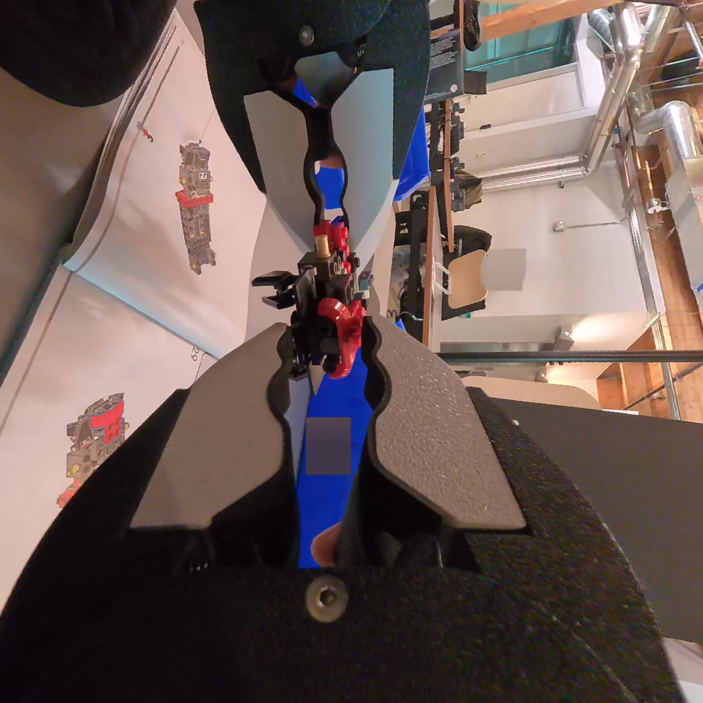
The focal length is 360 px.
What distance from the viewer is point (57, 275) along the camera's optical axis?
152mm

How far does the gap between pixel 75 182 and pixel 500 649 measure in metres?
0.22

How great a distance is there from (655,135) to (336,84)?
5730 millimetres

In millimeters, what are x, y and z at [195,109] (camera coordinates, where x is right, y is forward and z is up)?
(-106, 233, 161)

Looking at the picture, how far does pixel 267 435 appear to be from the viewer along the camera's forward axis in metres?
0.08

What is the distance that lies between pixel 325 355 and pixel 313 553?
0.224 feet

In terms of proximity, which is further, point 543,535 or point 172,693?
point 543,535

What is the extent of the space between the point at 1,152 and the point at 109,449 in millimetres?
137

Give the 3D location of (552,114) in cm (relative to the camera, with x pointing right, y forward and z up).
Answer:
(277.2, 517.1, 331.8)

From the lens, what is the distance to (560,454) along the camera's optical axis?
0.56 m

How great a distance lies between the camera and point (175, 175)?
0.708 ft

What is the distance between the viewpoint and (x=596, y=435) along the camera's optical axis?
56.8cm

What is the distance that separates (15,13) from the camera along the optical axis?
124mm

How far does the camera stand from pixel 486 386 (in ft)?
1.98

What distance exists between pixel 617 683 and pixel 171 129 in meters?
0.28

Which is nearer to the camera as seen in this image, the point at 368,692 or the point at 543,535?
the point at 368,692

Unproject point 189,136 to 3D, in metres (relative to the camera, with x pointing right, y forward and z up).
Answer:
(-0.108, 0.228, 0.141)

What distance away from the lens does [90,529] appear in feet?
0.20

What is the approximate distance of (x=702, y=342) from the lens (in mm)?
4138

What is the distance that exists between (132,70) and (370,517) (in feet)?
0.76
